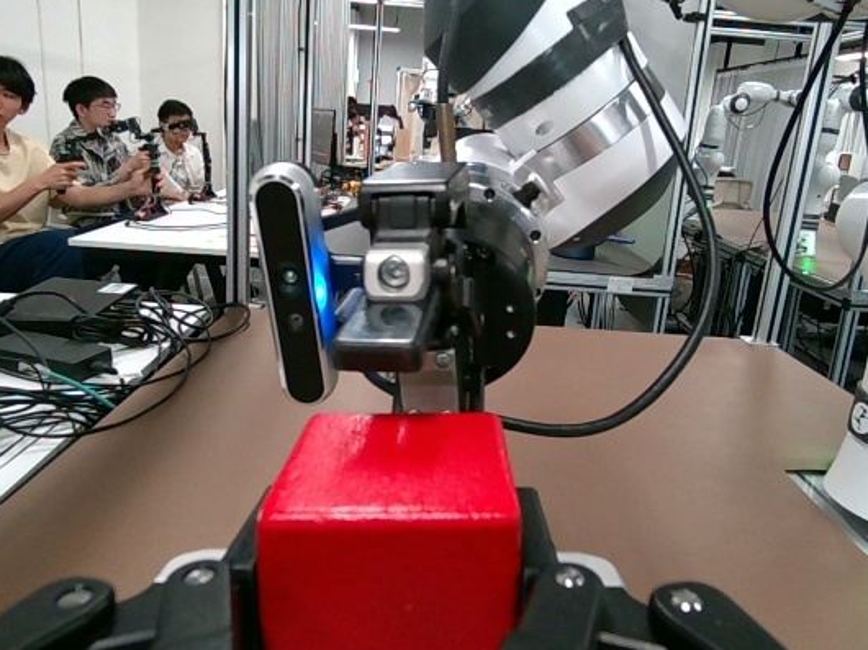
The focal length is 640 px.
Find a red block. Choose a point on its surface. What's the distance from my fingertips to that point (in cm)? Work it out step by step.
Where the fingertips would meet: pixel (400, 520), depth ≈ 16.4 cm
Red block: pixel (390, 528), depth ≈ 11.4 cm
Ahead = object depth - fingertip depth = 11.4 - 16.4 = -5.0 cm
Right of the fingertips ≈ 0.1 cm
Down from the fingertips ≈ -1.8 cm
Total distance = sqrt(ahead^2 + right^2 + down^2) = sqrt((-5.0)^2 + 0.1^2 + (-1.8)^2) = 5.3 cm
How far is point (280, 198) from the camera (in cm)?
19.2
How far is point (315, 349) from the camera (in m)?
0.205
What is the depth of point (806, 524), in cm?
74.5
